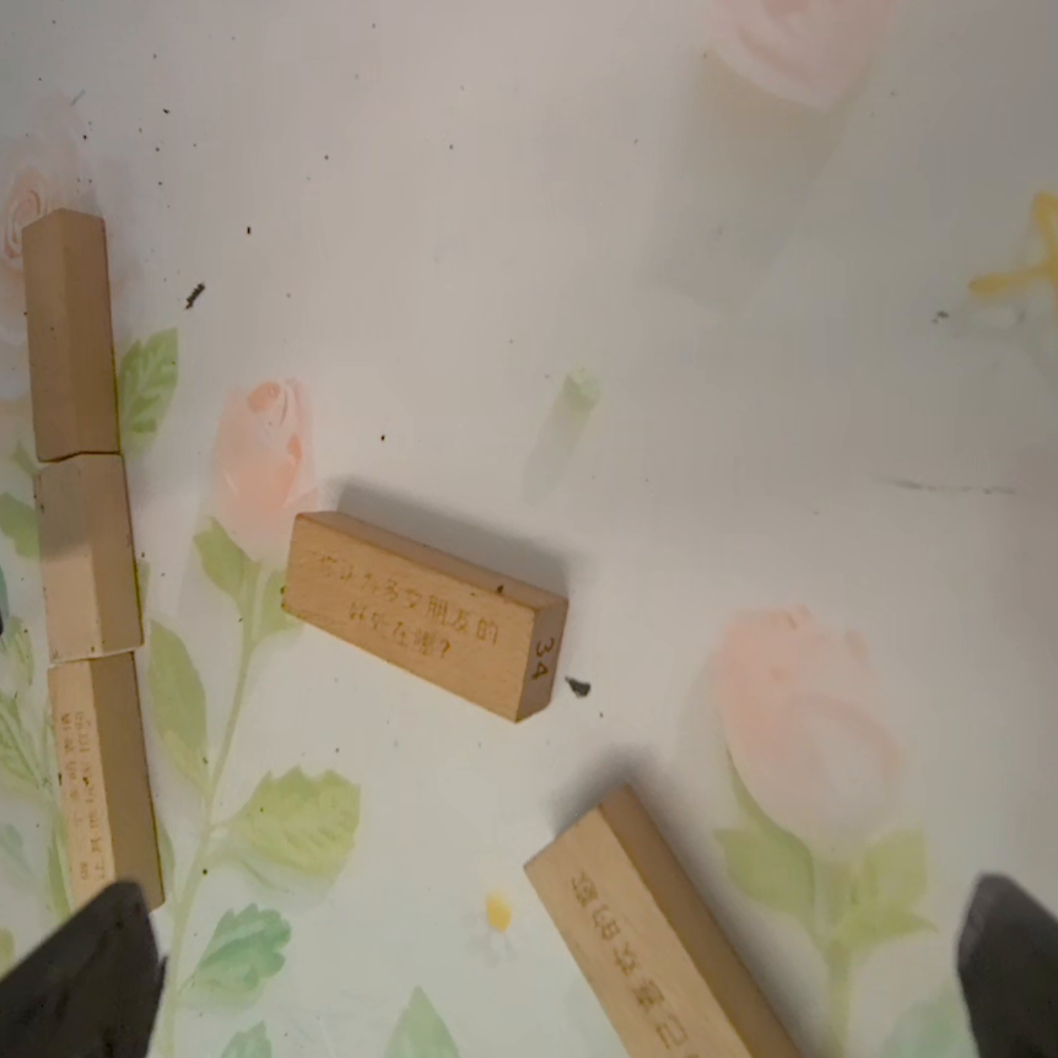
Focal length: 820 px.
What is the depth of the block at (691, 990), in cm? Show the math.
Physical size ≈ 2.8 cm
Opposite edges: (619, 1035), (739, 961)
Size in pixels = √((739 - 619)² + (1035 - 961)²) = 141 px
Depth = focal length × physical size / size in pixels = 820 × 2.8 / 141 = 16.3 cm
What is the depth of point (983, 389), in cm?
14.8
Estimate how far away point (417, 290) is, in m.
0.213
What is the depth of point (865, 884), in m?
0.157
